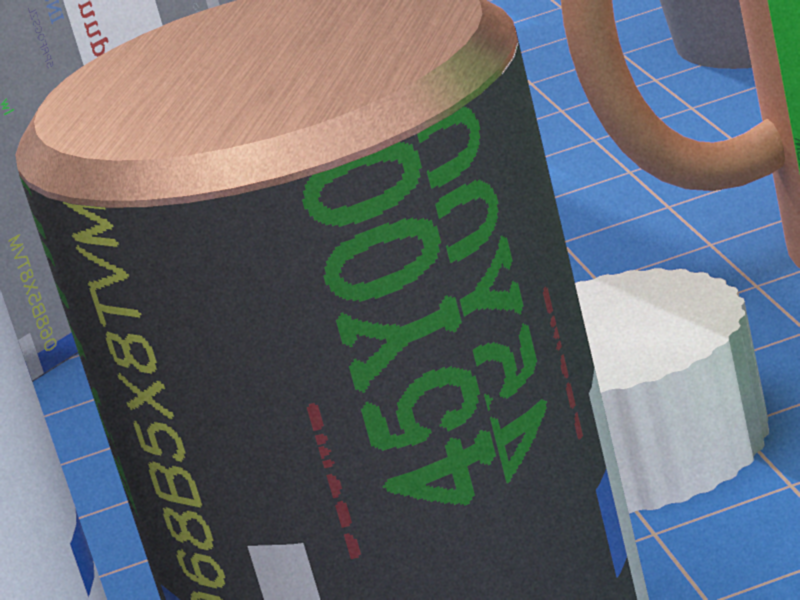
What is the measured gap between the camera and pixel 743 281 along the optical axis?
19.44 inches

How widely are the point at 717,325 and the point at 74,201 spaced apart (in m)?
0.144

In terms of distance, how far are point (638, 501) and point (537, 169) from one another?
0.332ft

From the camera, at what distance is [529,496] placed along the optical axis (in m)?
0.340

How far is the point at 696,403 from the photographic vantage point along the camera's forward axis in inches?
16.35

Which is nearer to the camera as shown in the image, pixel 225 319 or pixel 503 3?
pixel 225 319

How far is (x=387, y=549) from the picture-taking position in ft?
1.093

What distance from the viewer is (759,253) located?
0.504m

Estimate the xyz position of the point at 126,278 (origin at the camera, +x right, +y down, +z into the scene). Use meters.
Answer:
(-0.037, -0.003, 0.323)

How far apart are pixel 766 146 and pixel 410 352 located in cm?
17.4

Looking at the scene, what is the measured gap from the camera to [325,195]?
1.023ft

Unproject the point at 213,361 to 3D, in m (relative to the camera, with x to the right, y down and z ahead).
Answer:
(-0.025, 0.008, 0.323)

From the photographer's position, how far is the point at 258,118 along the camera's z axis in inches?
12.60

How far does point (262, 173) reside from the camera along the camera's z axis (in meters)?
0.310

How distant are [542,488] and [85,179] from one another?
7.9 cm

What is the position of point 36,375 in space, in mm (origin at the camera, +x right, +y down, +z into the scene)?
(-81, 17, 534)

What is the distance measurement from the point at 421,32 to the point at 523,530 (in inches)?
2.83

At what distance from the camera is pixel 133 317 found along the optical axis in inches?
12.83

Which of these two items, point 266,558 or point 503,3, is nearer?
point 266,558

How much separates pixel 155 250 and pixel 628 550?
0.094 m

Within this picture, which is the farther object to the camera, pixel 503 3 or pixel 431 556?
pixel 503 3
